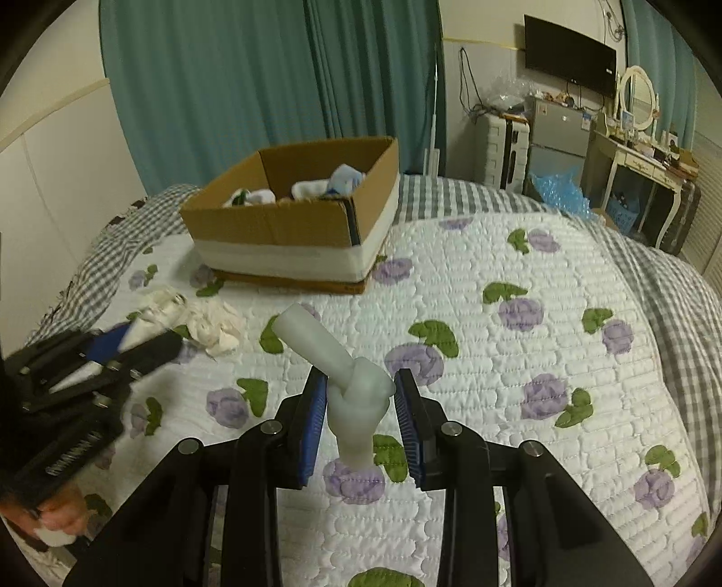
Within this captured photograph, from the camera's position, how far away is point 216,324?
0.26m

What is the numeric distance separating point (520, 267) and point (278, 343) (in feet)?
0.89

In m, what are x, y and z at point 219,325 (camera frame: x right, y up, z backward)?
(-0.146, -0.024, -0.264)

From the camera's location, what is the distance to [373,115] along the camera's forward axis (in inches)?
68.07

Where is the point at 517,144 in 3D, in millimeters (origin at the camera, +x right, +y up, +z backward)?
(895, 893, -1206)

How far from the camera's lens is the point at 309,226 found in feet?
0.74

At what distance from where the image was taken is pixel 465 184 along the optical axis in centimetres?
39.2

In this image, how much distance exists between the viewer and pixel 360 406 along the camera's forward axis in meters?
0.11

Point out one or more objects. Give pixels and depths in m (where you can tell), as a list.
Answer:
- wall TV [569, 59]
- box [289, 235]: 0.239 m
- white floral quilt [497, 361]: 0.210 m
- small fridge [560, 136]: 1.071 m
- knotted pale white sock [348, 384]: 0.111 m

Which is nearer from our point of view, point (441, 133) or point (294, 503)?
point (294, 503)

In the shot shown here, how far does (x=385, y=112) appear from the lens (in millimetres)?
1694

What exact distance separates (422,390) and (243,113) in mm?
1434

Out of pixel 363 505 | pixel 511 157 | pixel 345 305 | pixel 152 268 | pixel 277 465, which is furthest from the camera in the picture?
pixel 511 157

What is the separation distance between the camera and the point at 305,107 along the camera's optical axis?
4.948 ft

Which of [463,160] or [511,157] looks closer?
[511,157]

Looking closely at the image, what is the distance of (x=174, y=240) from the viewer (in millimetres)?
398

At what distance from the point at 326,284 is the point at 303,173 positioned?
0.21 meters

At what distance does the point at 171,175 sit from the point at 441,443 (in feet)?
3.79
